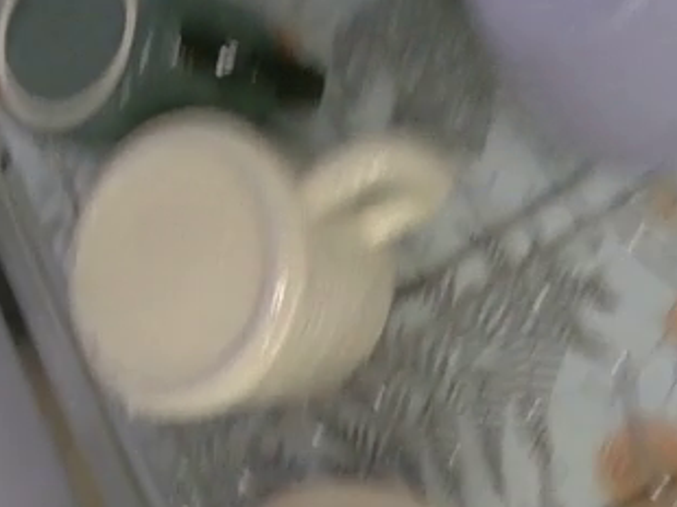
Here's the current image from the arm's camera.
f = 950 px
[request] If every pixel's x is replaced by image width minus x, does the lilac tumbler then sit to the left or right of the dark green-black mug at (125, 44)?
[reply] left
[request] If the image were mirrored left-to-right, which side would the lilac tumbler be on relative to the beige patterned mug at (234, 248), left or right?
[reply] left
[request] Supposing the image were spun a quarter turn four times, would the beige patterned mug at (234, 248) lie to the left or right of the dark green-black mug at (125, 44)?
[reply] right
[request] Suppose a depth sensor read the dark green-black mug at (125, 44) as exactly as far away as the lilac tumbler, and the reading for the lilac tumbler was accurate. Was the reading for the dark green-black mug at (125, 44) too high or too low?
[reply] too low
